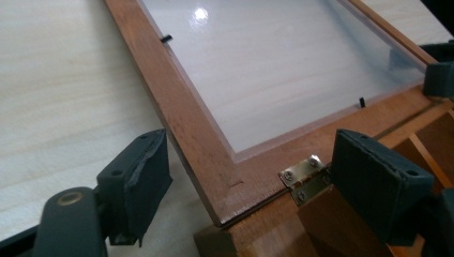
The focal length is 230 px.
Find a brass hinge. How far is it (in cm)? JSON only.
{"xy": [304, 178], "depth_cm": 8.5}
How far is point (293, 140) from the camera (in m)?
0.098
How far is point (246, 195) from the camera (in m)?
0.076
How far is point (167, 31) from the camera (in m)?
0.172
